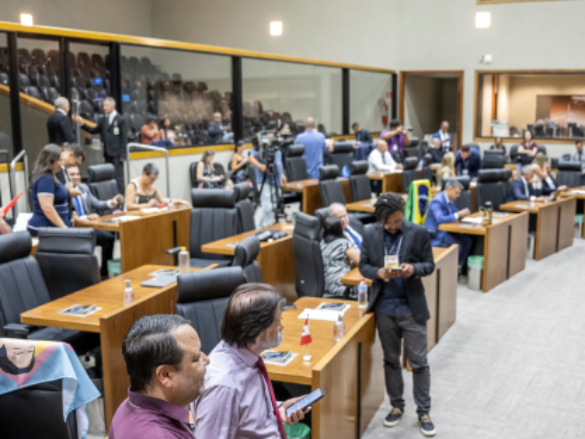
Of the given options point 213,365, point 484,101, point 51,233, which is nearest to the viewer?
point 213,365

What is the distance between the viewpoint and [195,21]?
18797 mm

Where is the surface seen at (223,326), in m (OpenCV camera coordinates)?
(-0.24, 0.38, 2.31)

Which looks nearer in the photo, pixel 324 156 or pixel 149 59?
pixel 149 59

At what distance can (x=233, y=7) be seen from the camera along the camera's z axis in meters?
18.2

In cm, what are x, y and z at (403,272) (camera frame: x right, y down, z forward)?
(69, 33, 392)

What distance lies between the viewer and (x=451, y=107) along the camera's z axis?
19463 mm

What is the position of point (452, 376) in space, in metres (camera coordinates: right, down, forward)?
(1.25, 1.23, 4.89)

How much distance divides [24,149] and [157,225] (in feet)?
7.77

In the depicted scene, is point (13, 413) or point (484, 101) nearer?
point (13, 413)

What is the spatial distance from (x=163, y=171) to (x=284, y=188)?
1826 mm

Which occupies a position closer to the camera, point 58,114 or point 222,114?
point 58,114

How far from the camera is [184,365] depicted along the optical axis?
5.69ft

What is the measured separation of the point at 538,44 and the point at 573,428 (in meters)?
12.5

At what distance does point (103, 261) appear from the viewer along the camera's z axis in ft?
24.9

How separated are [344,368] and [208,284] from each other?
950 millimetres

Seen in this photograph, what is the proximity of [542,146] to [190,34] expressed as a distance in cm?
1065

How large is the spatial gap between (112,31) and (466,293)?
46.7 ft

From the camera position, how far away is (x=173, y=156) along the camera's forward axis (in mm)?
9479

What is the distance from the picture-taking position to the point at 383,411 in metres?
4.35

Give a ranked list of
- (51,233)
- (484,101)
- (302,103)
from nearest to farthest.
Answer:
(51,233) → (302,103) → (484,101)

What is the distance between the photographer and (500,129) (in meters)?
15.5

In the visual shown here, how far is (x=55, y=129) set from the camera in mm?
8242
